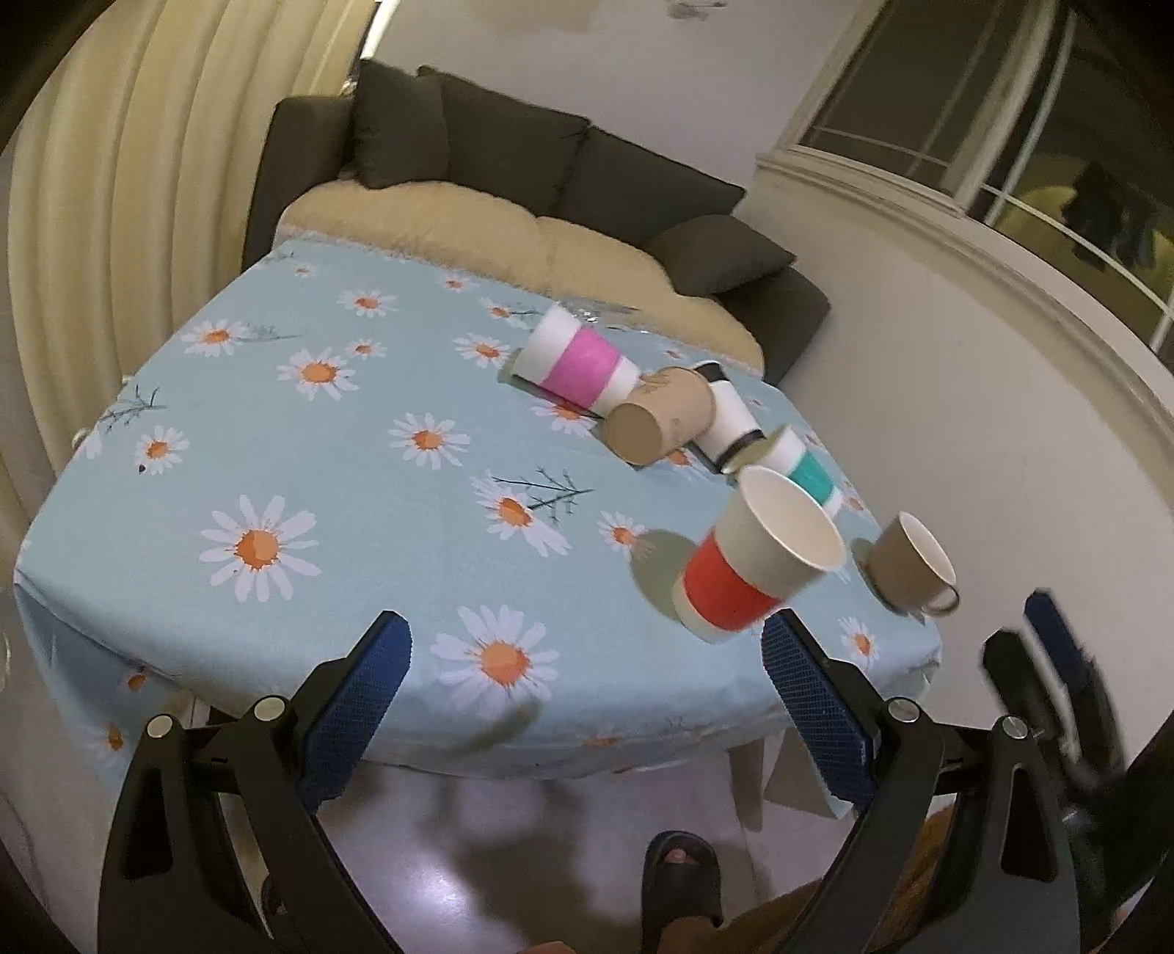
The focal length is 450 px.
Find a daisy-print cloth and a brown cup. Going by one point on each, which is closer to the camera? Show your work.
Daisy-print cloth: pixel (332, 452), depth ≈ 23.7 cm
Brown cup: pixel (670, 405), depth ≈ 34.2 cm
Compare the depths: 23.7 < 34.2
Closer: daisy-print cloth
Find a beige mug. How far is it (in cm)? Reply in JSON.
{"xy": [910, 571], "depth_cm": 35.7}
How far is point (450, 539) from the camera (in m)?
0.23
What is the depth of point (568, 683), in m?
0.20
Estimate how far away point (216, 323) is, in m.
0.26
